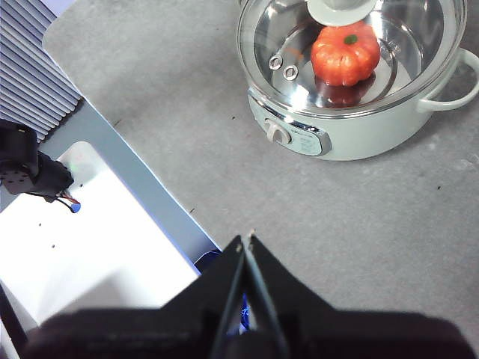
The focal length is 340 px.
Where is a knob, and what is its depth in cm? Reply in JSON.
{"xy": [275, 132], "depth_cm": 39.4}
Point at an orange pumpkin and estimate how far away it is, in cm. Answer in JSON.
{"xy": [345, 51], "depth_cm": 39.5}
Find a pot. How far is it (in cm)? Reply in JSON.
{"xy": [420, 33], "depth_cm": 39.9}
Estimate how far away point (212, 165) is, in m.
0.510
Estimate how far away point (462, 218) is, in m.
0.400
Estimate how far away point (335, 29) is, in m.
0.405
